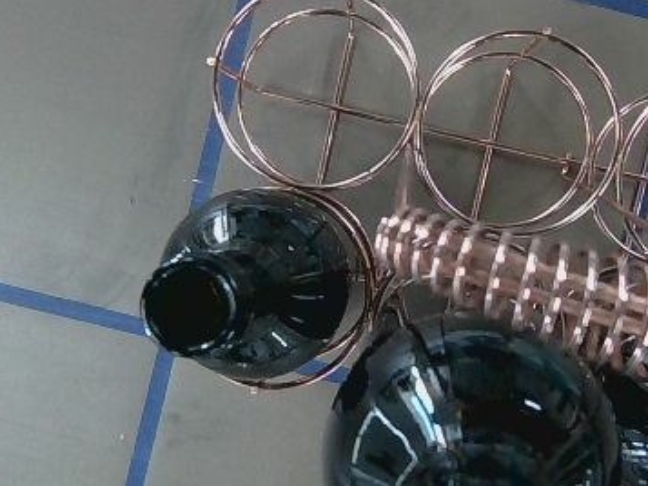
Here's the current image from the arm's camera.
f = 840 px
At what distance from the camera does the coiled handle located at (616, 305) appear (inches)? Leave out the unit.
5.6
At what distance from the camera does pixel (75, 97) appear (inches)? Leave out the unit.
18.9
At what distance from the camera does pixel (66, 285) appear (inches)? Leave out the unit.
19.3
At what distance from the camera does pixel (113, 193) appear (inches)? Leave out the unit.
19.0
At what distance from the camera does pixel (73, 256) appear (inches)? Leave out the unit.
19.2
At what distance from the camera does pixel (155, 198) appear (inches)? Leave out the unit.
18.9
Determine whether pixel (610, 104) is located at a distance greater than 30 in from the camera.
No.
